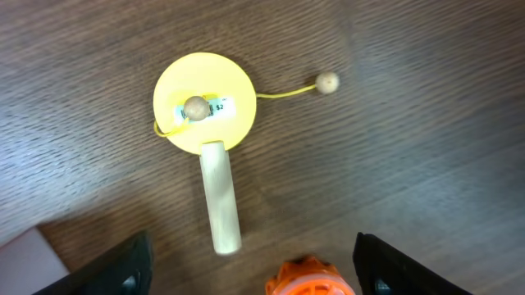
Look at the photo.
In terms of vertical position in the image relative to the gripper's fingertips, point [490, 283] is further down.
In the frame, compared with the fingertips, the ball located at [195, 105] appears higher.
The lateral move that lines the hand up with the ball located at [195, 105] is 3.0 centimeters left.
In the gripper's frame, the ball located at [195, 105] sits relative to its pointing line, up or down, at 3.7 centimeters up.
